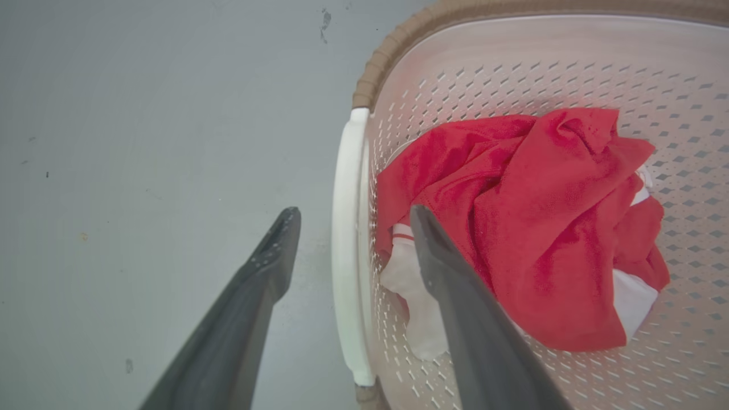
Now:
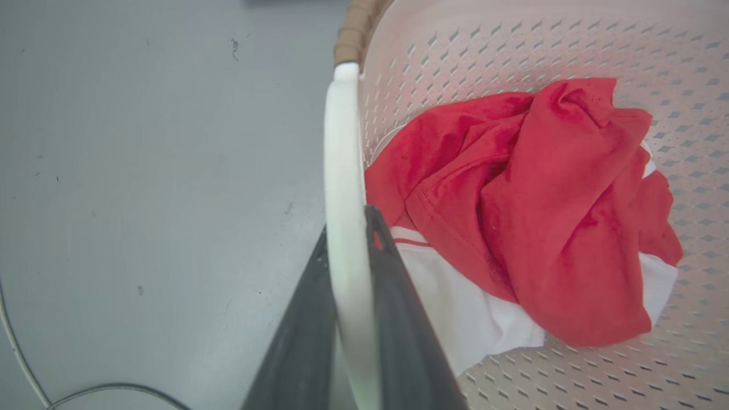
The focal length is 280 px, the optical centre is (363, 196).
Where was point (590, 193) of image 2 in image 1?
moved
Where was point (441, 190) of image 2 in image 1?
moved
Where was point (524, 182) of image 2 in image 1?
moved
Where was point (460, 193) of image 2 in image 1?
moved
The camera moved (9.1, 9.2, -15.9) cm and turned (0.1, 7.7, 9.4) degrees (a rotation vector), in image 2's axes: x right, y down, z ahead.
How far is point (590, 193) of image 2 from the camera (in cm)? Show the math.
Same point in image 1: it moved, so can't triangulate
Estimated depth ~ 17.2 cm
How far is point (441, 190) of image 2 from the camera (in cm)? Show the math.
Same point in image 1: it moved, so can't triangulate
Estimated depth ~ 19.2 cm
